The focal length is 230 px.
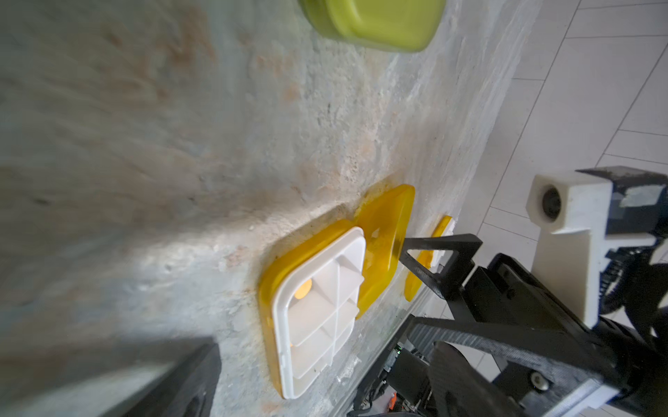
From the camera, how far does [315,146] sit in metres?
0.09

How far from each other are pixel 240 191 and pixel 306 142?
0.102 ft

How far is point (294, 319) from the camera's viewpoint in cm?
11.3

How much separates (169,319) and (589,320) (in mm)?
225

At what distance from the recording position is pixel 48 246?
0.05 metres

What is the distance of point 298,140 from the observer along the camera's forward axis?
8.6cm

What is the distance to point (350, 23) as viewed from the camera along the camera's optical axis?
0.208 feet

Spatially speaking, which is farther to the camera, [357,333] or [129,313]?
[357,333]

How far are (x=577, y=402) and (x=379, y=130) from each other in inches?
7.27

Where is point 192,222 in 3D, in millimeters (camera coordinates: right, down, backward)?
(-38, 1, -67)

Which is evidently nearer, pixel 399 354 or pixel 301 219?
pixel 301 219

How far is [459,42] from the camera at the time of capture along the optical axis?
0.555 ft

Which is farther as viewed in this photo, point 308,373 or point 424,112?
point 424,112

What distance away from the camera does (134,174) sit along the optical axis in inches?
2.08

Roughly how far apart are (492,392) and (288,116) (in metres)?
0.10

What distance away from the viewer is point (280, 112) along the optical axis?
0.08 m

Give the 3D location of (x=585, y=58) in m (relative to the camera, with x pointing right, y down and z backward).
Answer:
(0.424, -0.246, -0.379)

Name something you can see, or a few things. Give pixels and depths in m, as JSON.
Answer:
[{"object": "tray", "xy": [317, 310], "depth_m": 0.121}]
